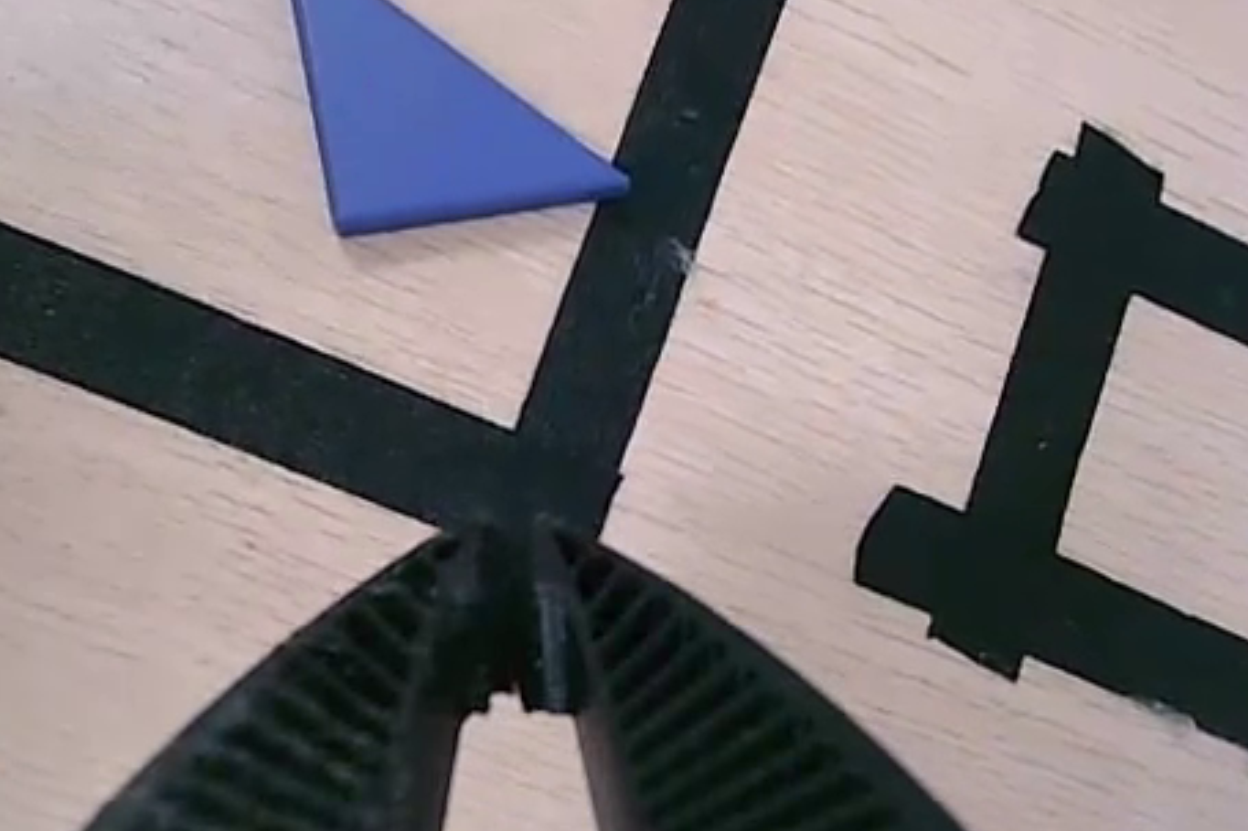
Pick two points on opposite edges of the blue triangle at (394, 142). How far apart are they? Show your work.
Physical span ≈ 3.4 cm
Edge pixels: (333, 227), (461, 52)
Span in the image = √((461 - 333)² + (227 - 52)²) = 217 px
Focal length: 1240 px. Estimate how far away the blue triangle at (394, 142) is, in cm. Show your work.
Distance = focal length · physical span / span in the image = 1240 · 3.4 / 217 = 19.4 cm
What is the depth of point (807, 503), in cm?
20.9
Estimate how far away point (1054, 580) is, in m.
0.218
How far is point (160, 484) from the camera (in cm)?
18.7
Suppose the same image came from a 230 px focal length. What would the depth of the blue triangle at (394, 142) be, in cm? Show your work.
Distance = focal length · physical span / span in the image = 230 · 3.4 / 217 = 3.6 cm
